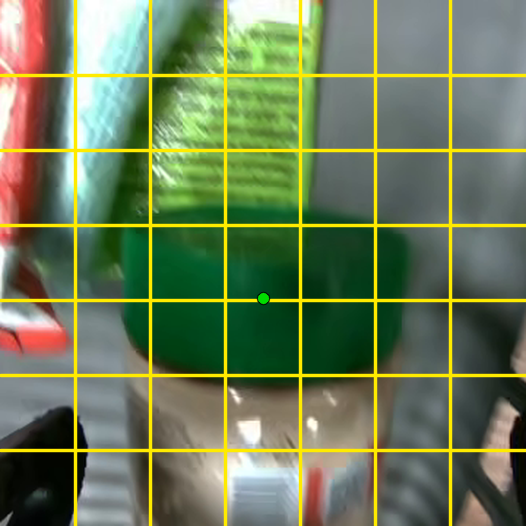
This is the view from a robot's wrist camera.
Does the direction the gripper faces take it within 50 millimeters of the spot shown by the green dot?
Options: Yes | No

Yes

